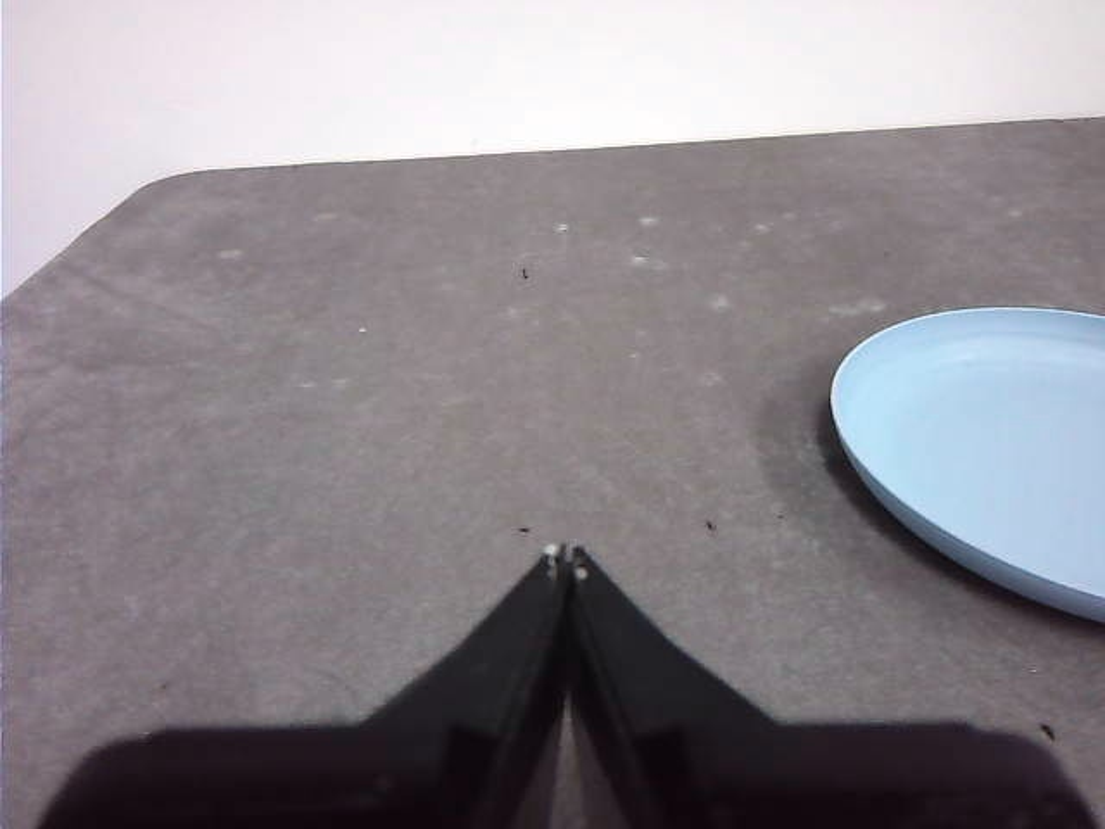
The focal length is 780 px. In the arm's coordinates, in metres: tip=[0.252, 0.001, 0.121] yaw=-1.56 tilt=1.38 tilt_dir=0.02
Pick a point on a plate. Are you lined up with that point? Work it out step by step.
Plate: pixel (988, 448)
Going straight down, the gripper lands: below the image
Gap right in the image ≈ 0.173 m
Gap up in the image ≈ 0.174 m
Image right, in the arm's axes = (cos(yaw), sin(yaw)) = (cos(-1.56), sin(-1.56)) = (0.011, -1.000)
Image up, in the arm's axes = (-sin(yaw), cos(yaw)) = (1.000, 0.011)
Move = gap right × image right + gap up × image up = 0.173 × (0.011, -1.000) + 0.174 × (1.000, 0.011) = (0.176, -0.171) m
Goal = tip + move = (0.252, 0.001) + (0.176, -0.171) = (0.428, -0.170) m
Length of the move = √(0.176² + (-0.171)²) = 0.245 m
Lined up (within 0.02 m)? 0.245 ≥ 0.02, so no
